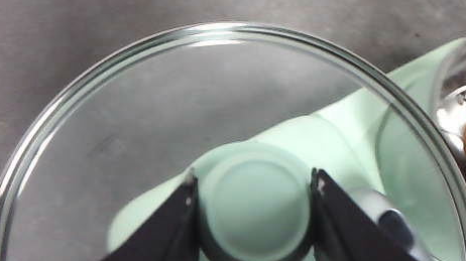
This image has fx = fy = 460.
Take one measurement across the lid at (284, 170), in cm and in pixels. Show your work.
Real size ≈ 14.8 cm
Edges: (5, 170), (458, 170)
Size in pixels = 458 - 5 = 453 px
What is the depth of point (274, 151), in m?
0.112
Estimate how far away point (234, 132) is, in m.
0.384
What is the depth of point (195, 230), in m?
0.110
